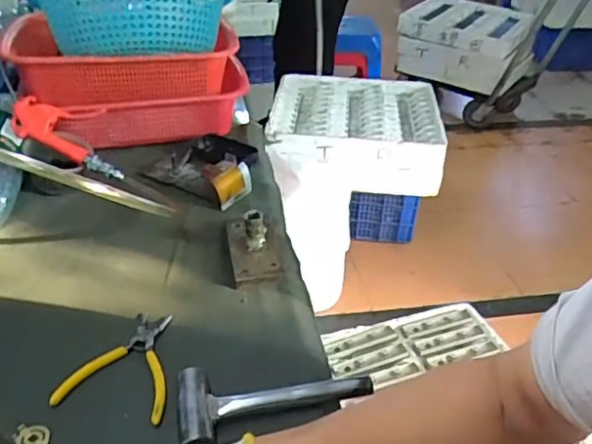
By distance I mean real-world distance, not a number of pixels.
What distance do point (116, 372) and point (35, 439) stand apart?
90mm

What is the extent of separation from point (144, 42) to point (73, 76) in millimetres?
129

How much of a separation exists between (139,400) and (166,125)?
500 millimetres

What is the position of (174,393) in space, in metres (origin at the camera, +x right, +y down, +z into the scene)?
(-0.113, 0.160, 0.518)

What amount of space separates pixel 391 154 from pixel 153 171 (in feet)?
3.19

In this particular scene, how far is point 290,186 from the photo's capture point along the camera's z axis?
1.42 meters

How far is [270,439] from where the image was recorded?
14.98 inches

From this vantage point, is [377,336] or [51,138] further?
[377,336]

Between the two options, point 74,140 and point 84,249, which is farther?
point 74,140

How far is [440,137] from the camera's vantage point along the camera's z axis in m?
1.70

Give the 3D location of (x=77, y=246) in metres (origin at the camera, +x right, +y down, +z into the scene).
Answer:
(-0.279, 0.031, 0.713)

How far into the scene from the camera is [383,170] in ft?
5.50

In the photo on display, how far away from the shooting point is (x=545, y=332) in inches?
15.01

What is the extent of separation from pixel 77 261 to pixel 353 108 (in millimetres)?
1379

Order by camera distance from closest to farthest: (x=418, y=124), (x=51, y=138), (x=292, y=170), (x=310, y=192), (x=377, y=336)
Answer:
(x=51, y=138) < (x=377, y=336) < (x=292, y=170) < (x=310, y=192) < (x=418, y=124)

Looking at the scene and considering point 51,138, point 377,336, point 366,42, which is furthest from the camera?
point 366,42

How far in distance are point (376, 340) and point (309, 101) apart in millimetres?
1063

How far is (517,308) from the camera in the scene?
1.74 m

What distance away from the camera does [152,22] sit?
0.79 metres

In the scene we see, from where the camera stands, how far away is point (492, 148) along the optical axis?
8.637 ft

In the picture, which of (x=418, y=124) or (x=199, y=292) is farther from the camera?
(x=418, y=124)

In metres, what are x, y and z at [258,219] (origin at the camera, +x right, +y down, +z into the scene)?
(-0.045, -0.003, 0.668)

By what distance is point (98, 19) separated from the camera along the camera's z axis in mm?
780
